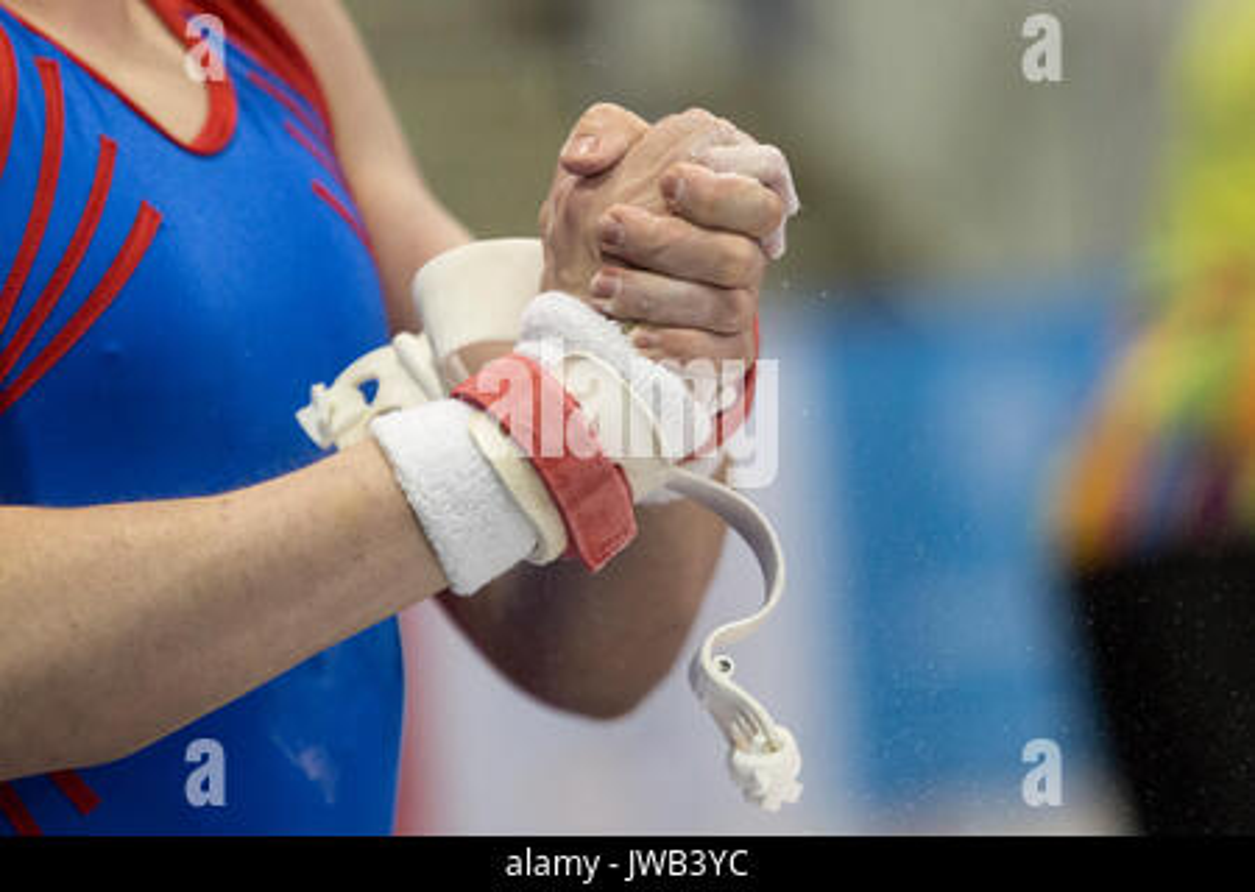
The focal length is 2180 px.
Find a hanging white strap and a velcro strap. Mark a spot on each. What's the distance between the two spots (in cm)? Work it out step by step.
Hanging white strap: at (715, 667), depth ≈ 97.0 cm
Velcro strap: at (559, 452), depth ≈ 89.4 cm
Difference in the image plane ≈ 11.7 cm
Depth difference = 97.0 - 89.4 = 7.6 cm
Distance = √(difference in the image plane² + depth difference²) = √(11.7² + 7.6²) = 14.0 cm
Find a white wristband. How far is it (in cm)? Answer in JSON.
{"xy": [455, 491], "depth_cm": 89.0}
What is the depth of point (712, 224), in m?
0.933
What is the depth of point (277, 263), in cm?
104.6
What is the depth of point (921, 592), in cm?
110.1
